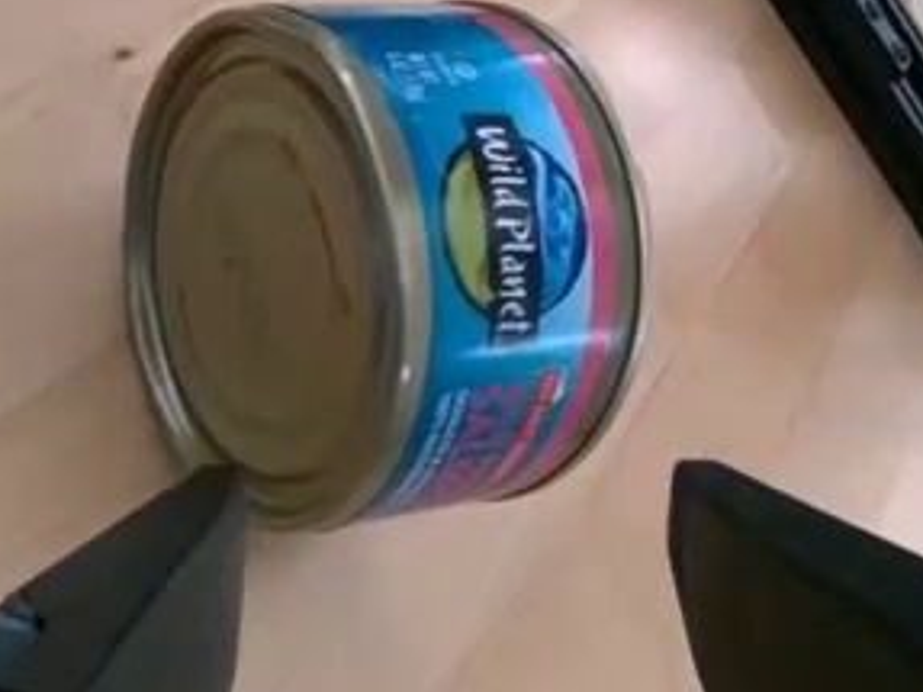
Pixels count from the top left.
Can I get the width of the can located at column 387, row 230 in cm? 8.5 cm.
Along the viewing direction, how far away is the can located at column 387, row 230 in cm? 13.0 cm.
